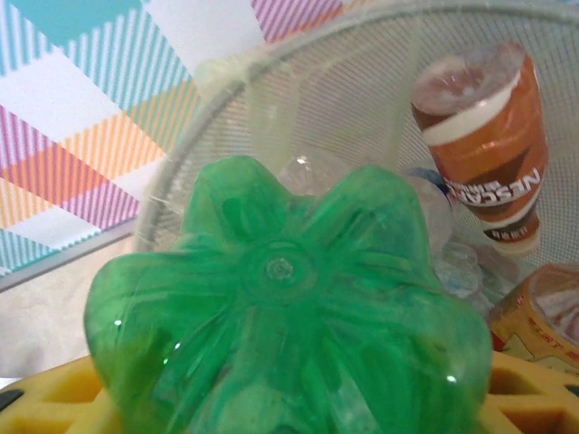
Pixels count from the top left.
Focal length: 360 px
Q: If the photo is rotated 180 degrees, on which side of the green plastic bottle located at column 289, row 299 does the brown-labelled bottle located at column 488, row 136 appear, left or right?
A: left
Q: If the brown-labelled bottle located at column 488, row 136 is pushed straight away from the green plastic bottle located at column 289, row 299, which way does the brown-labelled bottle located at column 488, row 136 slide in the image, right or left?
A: right
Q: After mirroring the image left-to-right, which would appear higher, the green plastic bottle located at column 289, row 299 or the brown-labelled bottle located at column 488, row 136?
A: the brown-labelled bottle
